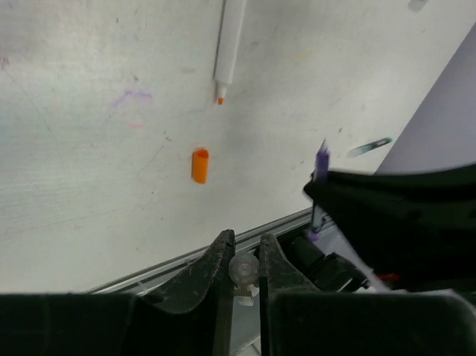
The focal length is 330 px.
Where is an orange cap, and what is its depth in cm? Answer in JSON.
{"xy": [201, 156], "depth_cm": 28.0}
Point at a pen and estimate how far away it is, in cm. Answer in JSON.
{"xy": [323, 154], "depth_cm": 21.9}
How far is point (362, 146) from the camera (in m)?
0.549
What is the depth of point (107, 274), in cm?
30.0
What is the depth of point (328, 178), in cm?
23.8
